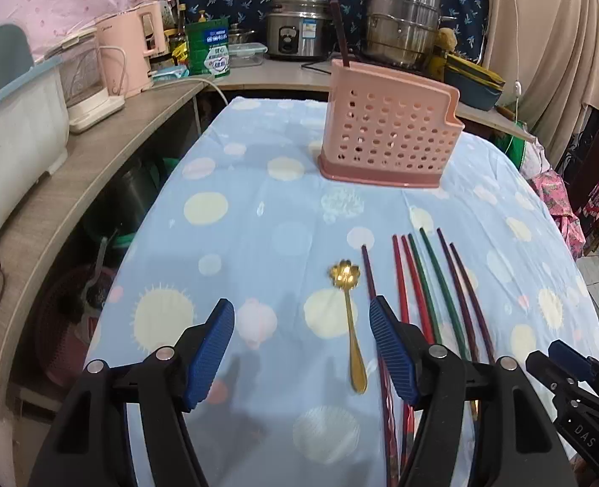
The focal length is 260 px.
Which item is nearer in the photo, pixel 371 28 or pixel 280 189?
pixel 280 189

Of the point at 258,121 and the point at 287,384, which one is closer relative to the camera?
the point at 287,384

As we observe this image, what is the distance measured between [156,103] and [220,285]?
1.428 ft

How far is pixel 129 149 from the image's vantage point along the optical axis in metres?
0.307

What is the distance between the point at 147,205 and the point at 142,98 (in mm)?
264

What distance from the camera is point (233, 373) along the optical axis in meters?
0.175

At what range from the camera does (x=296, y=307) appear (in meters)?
0.214

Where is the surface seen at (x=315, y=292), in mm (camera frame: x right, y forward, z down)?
(14, 225, 43)

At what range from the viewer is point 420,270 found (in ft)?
0.793

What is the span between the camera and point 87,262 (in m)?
0.453

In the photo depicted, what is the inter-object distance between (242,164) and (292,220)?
0.121 m

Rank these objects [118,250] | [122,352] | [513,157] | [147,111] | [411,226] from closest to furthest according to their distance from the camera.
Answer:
[122,352] → [411,226] → [147,111] → [118,250] → [513,157]

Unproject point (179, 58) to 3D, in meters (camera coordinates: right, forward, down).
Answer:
(-0.423, 0.666, -0.638)

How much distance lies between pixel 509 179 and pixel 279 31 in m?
0.826

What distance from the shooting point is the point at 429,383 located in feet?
0.212

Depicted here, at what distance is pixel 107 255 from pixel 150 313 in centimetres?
37.9

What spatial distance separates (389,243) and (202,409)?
0.235 metres

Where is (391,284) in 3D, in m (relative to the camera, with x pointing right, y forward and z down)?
(0.087, 0.234, 0.039)

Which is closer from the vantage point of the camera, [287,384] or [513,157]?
[287,384]

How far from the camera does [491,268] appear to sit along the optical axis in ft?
0.815

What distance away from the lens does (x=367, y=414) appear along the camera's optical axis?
15.9 cm

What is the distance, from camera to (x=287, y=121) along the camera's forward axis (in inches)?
16.84

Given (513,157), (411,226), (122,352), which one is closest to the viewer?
(122,352)
